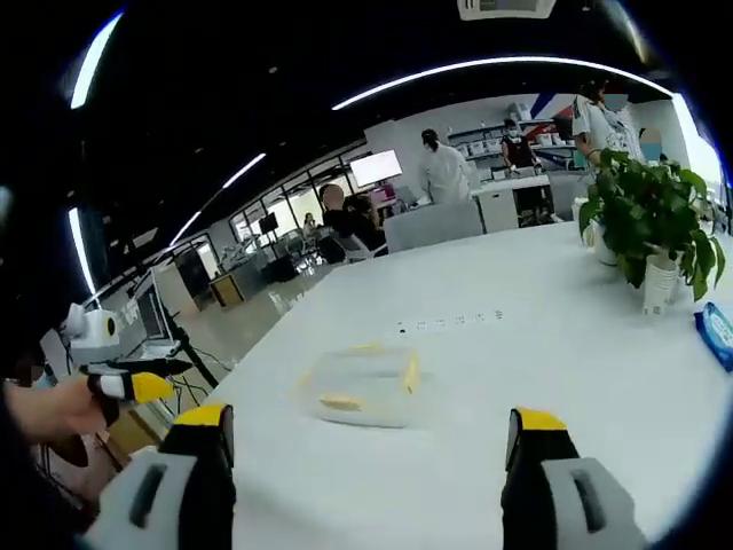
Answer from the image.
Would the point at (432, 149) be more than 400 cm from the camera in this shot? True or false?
False
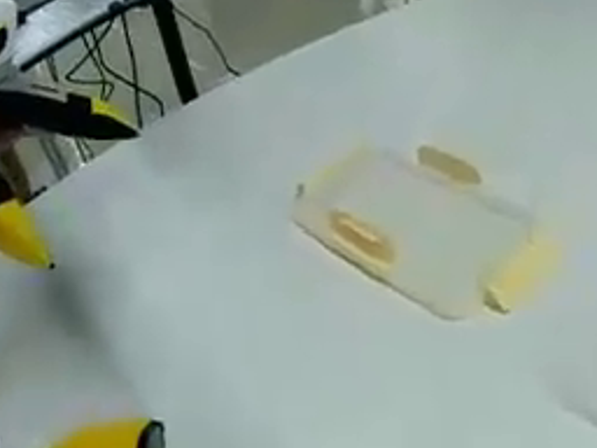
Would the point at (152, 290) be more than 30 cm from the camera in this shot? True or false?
True
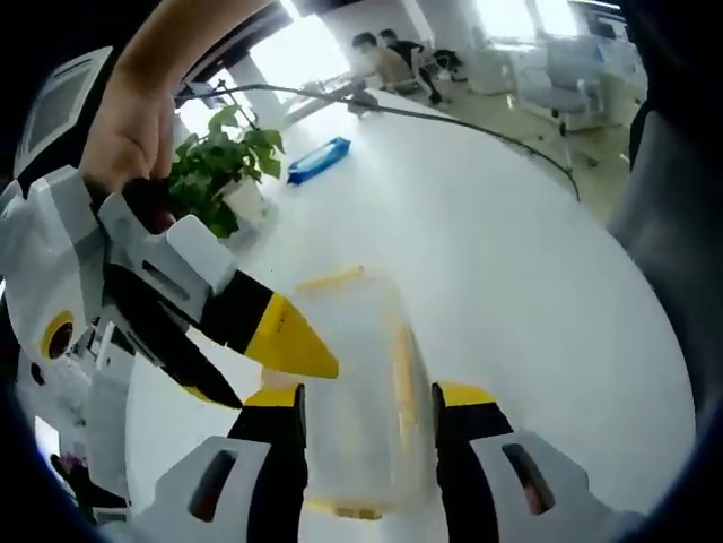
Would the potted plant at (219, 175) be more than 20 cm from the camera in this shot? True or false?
True
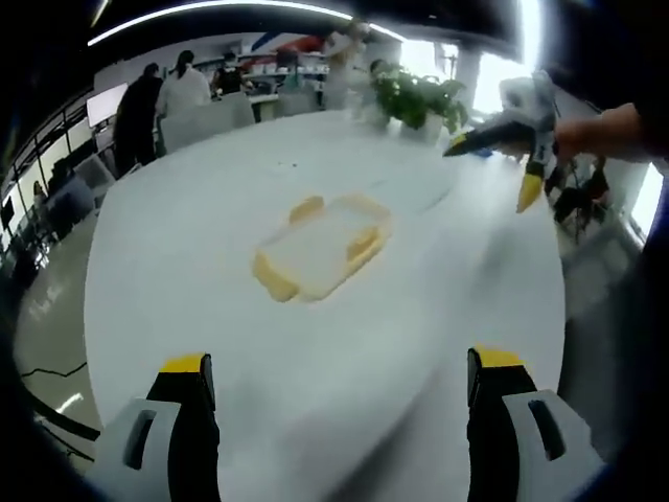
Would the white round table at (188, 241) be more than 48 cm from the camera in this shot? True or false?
False
